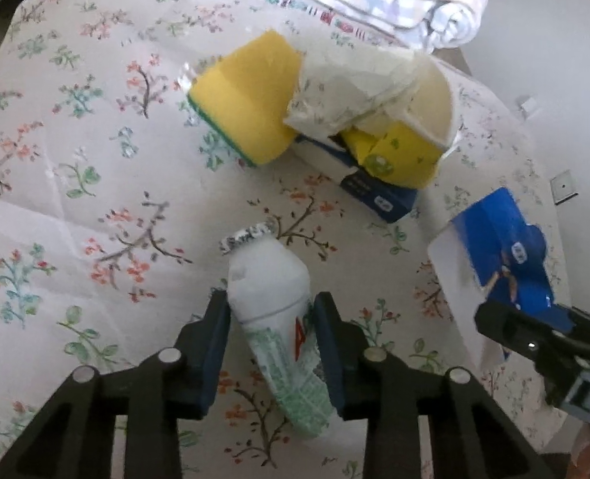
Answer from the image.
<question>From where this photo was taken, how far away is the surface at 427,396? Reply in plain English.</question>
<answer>Close to 0.069 meters.</answer>
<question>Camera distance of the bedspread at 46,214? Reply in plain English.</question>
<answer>It's 0.114 meters away.</answer>
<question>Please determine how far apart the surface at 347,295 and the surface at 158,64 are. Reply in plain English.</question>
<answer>I'd say 0.208 meters.</answer>
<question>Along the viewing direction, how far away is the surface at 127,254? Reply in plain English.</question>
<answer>Its depth is about 0.127 meters.</answer>
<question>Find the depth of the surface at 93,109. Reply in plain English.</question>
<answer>It's 0.143 meters away.</answer>
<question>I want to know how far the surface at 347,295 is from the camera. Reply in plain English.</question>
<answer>It's about 0.165 meters away.</answer>
